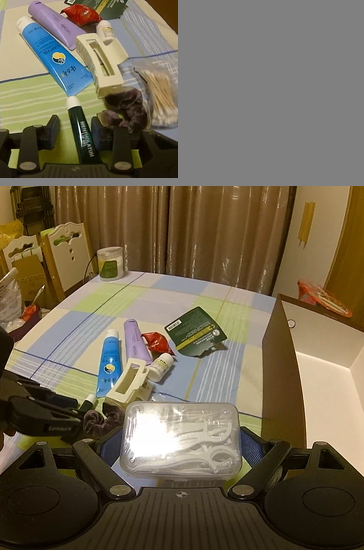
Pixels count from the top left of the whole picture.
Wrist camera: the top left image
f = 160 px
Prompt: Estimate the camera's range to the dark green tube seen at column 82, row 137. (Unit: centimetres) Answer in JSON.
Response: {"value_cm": 14.2}

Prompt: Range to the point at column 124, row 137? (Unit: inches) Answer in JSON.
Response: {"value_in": 3.5}

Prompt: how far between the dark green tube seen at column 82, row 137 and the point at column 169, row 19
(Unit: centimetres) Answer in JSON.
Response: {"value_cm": 31.5}

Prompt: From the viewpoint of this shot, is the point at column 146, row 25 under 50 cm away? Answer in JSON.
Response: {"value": true}

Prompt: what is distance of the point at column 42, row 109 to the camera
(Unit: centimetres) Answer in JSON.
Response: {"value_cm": 17.7}

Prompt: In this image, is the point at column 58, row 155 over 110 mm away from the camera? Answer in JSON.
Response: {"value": true}

